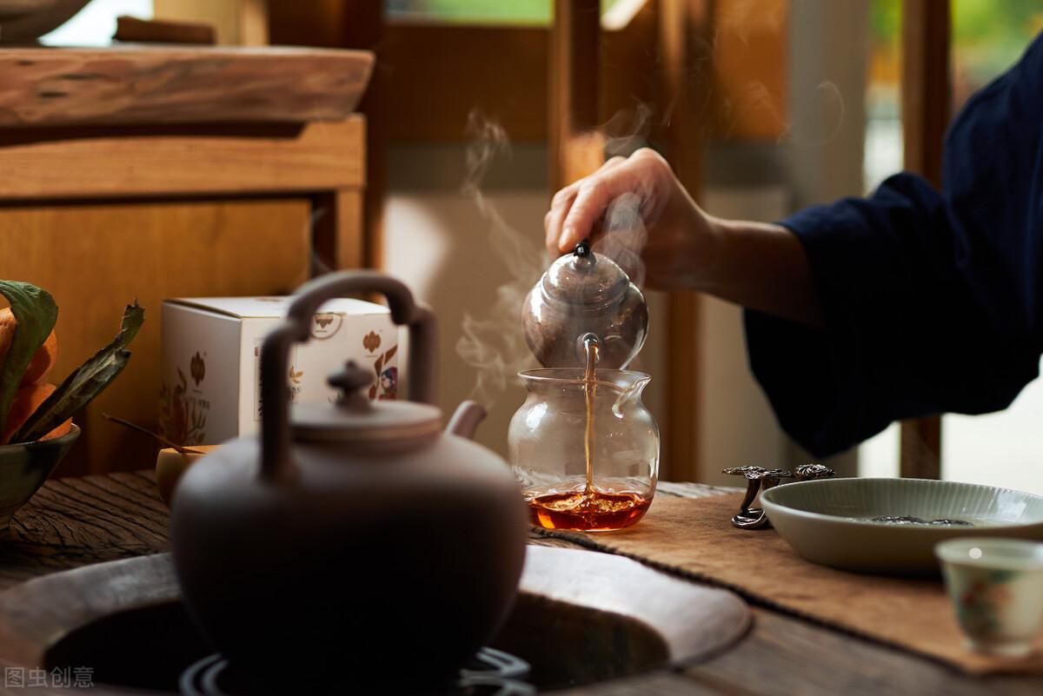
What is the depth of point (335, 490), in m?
1.102
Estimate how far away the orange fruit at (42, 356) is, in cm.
139.8
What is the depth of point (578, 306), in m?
1.415
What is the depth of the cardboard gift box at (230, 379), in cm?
155.7
